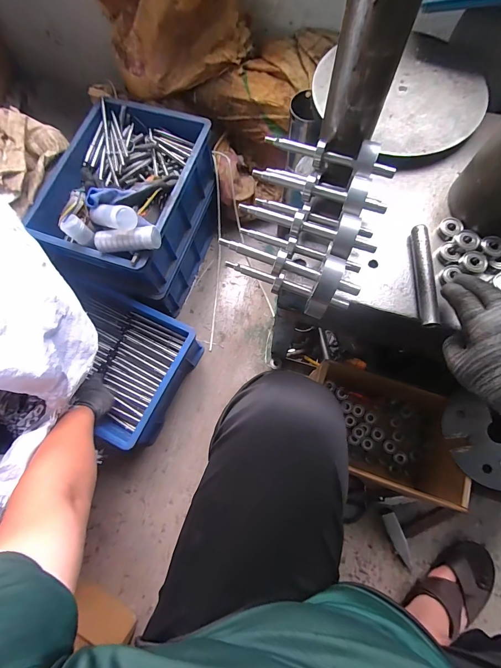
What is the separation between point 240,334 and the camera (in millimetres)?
890

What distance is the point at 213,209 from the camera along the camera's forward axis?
893 mm

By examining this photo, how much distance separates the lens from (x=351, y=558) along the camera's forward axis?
728mm

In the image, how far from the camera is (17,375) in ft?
1.494

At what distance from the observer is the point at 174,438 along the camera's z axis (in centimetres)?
81.9

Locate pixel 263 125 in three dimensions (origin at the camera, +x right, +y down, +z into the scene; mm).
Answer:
(33, -528, 807)

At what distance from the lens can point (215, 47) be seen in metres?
0.774

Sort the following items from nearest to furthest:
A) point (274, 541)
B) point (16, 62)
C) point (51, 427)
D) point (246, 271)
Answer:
point (274, 541) → point (246, 271) → point (51, 427) → point (16, 62)

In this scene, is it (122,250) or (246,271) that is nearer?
(246,271)

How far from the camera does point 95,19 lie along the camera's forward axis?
1.065 meters

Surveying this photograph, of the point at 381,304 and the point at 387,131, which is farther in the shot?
the point at 387,131

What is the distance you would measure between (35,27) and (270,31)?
776 mm

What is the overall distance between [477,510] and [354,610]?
58.9cm

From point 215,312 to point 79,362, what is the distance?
41.6 centimetres

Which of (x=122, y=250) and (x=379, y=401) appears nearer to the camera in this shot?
(x=122, y=250)

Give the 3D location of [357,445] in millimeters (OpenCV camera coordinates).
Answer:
(257, 267, 765)

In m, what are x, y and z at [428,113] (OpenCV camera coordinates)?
(0.272, -0.337, 0.487)

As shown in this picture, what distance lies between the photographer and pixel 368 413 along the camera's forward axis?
0.788m

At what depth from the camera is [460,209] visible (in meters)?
0.442

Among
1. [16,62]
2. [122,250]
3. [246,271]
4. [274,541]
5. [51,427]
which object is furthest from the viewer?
[16,62]

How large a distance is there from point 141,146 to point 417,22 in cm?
71.2

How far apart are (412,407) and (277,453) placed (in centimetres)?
55.3

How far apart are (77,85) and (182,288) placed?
91.9 centimetres
